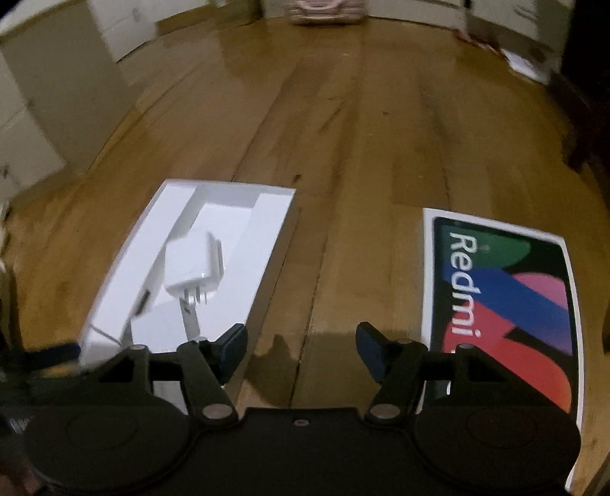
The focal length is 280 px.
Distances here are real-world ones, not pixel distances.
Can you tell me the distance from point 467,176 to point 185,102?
1.726 feet

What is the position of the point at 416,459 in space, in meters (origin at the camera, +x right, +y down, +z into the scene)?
(0.022, 0.036, 0.041)

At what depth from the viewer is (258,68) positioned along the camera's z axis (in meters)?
0.513

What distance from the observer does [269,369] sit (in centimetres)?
22.1

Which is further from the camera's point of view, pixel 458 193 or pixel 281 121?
pixel 281 121

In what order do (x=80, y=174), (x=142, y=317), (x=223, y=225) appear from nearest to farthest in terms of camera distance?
1. (x=142, y=317)
2. (x=223, y=225)
3. (x=80, y=174)

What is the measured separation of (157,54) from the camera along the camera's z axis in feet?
2.606

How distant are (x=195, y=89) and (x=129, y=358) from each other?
2.051 feet

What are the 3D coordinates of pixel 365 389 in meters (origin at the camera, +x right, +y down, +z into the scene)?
(0.053, 0.095, 0.203)

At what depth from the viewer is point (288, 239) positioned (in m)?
0.274

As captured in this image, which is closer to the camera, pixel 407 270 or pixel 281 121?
pixel 407 270

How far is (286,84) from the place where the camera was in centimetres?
45.1

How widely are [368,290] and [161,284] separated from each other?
197mm

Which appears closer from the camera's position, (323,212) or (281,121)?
(323,212)

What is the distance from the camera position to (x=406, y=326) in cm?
22.3

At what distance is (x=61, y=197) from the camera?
40.2cm

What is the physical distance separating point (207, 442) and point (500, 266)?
9.47 inches

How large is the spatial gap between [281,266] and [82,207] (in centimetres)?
37.5

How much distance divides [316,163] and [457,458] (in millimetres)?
333

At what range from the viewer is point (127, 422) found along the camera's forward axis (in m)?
0.047

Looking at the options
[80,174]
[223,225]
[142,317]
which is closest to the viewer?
[142,317]

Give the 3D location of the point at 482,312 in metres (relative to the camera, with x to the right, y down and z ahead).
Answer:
(0.139, 0.034, 0.180)

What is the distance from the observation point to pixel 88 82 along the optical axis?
37.1cm
